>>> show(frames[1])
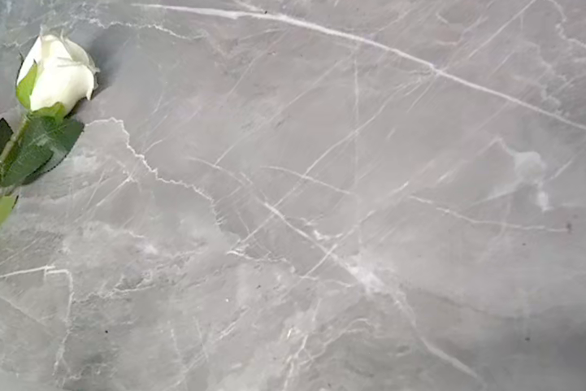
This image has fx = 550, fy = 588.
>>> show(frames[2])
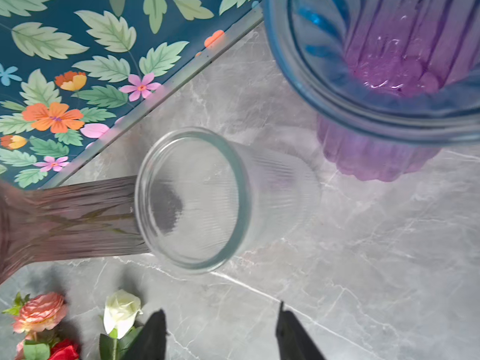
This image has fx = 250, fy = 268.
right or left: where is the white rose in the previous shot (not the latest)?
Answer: left
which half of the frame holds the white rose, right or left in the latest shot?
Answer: left
